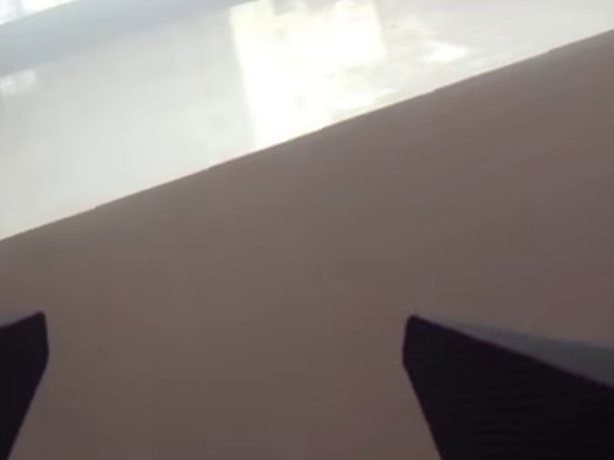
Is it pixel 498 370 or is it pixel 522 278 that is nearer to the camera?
pixel 498 370

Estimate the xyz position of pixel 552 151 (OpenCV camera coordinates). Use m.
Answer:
(0.184, -0.055, 0.427)

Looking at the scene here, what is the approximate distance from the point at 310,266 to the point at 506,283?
11.3 cm

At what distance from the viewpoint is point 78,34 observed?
0.600m

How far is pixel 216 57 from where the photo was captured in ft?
2.216

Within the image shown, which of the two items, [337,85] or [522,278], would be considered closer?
[522,278]

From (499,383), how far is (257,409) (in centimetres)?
19.3

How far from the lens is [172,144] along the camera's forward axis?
0.693 m

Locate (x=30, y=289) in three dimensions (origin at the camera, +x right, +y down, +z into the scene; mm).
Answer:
(-184, 43, 381)

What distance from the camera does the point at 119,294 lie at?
36.0 cm

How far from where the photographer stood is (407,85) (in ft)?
2.618

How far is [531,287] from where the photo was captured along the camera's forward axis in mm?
299

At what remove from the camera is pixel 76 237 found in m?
0.439

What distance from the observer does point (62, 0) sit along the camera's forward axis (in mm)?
578

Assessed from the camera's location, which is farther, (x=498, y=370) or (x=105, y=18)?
(x=105, y=18)

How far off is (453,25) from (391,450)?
69.5 centimetres

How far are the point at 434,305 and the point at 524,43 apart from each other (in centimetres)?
69.4

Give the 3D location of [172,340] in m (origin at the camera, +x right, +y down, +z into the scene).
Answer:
(-0.069, 0.059, 0.313)

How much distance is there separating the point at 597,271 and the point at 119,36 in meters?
0.535

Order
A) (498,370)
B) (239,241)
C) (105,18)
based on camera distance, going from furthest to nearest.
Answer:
(105,18), (239,241), (498,370)

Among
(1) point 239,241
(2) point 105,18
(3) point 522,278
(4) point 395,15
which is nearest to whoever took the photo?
(3) point 522,278

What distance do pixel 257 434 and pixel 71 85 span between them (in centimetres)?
50.3

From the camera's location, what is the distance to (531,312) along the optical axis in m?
0.282
